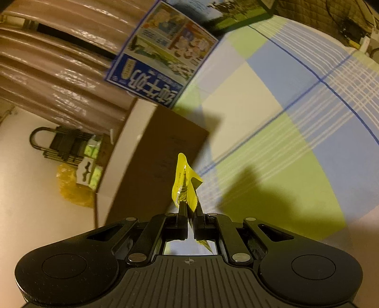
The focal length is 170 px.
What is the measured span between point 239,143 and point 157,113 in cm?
14.0

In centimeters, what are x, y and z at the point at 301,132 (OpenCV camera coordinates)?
(14.1, -3.9, 18.7)

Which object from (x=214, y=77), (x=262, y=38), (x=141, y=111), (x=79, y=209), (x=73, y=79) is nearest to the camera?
(x=262, y=38)

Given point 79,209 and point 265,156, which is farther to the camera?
point 79,209

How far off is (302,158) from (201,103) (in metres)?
0.279

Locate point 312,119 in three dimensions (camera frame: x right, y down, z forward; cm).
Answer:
(15.4, -5.5, 17.7)

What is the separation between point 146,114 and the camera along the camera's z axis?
1.652ft

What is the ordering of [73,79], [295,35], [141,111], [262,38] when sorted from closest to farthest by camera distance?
1. [295,35]
2. [262,38]
3. [141,111]
4. [73,79]

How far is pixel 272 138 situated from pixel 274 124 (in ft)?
0.076

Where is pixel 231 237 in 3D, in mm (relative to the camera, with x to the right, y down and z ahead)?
(19, 33, 72)

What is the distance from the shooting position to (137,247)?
6.3 cm

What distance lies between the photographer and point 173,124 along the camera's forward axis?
0.983ft

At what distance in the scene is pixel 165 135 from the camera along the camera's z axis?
30.1 cm

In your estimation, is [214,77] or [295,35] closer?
[295,35]

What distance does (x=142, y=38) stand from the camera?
0.370m

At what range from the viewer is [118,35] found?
1.080m

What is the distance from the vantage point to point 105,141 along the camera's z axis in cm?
142.7

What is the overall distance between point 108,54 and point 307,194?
1660mm

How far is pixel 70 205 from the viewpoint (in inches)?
59.43

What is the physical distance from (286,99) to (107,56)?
1.572 metres

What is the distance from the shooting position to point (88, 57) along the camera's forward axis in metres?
1.132

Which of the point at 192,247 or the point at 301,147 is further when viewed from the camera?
the point at 192,247

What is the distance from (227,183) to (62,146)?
2.082 m
